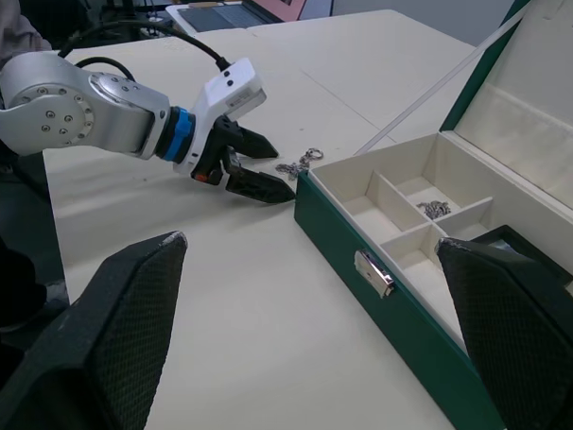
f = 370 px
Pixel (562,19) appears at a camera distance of 12in.
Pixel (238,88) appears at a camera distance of 12in.
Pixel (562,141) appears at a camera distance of 12in.
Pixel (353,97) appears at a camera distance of 21in.
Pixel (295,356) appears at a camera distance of 10in.
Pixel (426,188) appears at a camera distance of 15in.
